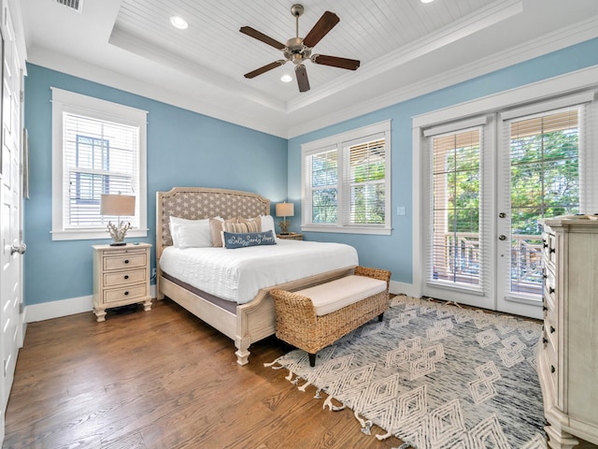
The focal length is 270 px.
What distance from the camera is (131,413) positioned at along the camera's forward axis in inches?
58.5

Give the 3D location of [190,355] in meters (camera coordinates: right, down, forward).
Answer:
(-0.86, 1.04, 2.12)

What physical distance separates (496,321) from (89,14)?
4.80 meters

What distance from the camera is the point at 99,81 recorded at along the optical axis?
126 inches

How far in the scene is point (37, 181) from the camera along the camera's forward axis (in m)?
2.83

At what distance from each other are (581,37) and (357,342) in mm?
3452

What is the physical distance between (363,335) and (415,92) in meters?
3.13

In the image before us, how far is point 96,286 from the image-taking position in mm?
2910

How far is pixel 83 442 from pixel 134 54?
3.39 m

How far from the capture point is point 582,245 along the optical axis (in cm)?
116

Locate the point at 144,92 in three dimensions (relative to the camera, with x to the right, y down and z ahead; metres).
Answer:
(-2.04, -1.75, 3.54)

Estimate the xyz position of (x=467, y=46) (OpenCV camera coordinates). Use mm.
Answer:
(1742, -1838, 2768)

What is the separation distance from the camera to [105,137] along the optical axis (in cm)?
331

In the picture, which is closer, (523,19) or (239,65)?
(523,19)

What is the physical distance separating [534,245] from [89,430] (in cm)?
389

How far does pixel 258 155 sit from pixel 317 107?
4.44 feet

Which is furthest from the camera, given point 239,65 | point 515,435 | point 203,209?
point 203,209

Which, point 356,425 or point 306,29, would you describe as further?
point 306,29

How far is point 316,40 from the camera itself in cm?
219

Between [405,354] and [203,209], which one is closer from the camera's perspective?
[405,354]

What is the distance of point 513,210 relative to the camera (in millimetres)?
2936

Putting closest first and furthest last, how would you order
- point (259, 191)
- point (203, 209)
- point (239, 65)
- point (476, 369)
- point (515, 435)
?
point (515, 435), point (476, 369), point (239, 65), point (203, 209), point (259, 191)

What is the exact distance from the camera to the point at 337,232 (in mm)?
4570
